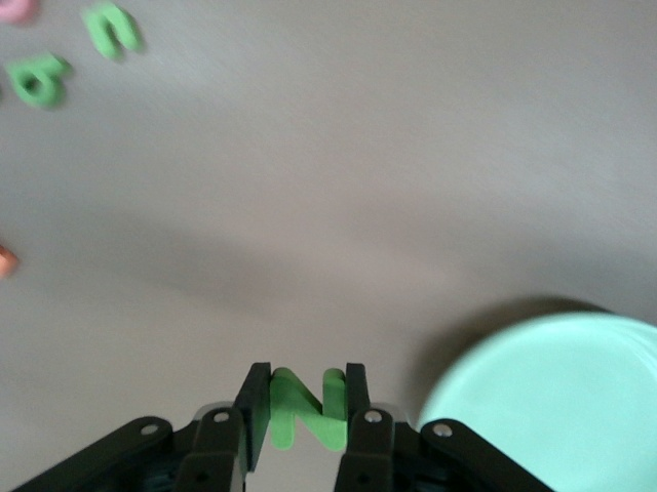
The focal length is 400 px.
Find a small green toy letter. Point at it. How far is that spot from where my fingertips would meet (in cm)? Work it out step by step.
Where the fingertips would meet: at (306, 400), depth: about 16.4 cm
Small green toy letter: at (110, 25), depth: about 23.1 cm
Forward = object depth - fingertip depth = 23.1 - 16.4 = 6.7 cm
Right of the fingertips: about -11.9 cm
Down from the fingertips: about -19.4 cm
Total distance = sqrt(forward^2 + right^2 + down^2) = sqrt(6.7^2 + (-11.9)^2 + (-19.4)^2) = 23.7 cm
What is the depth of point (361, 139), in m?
0.24
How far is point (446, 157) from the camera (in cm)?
24.4
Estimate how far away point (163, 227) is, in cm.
26.5
